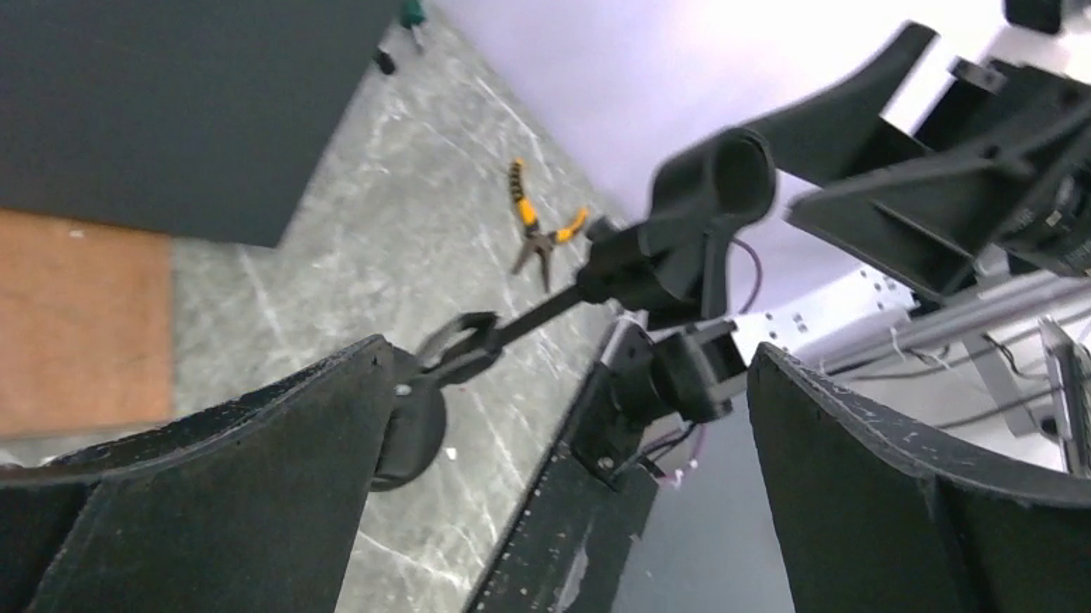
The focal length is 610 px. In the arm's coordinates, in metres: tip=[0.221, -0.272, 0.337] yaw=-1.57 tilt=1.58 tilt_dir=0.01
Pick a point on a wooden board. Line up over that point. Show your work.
Wooden board: pixel (85, 272)
Spot straight below the gripper: (198, 583)
Gap right in the picture ≈ -0.125 m
Gap up in the picture ≈ 0.143 m
Picture right, in the arm's axes = (cos(yaw), sin(yaw)) = (cos(-1.57), sin(-1.57)) = (0.001, -1.000)
Picture up, in the arm's axes = (-sin(yaw), cos(yaw)) = (1.000, 0.001)
Move = gap right · picture right + gap up · picture up = -0.125 · (0.001, -1.000) + 0.143 · (1.000, 0.001) = (0.143, 0.125) m
Goal = tip + move = (0.221, -0.272) + (0.143, 0.125) = (0.364, -0.147) m
Length of the move = √(0.143² + 0.125²) = 0.190 m
Already lined up (within 0.02 m)? 0.190 ≥ 0.02, so no
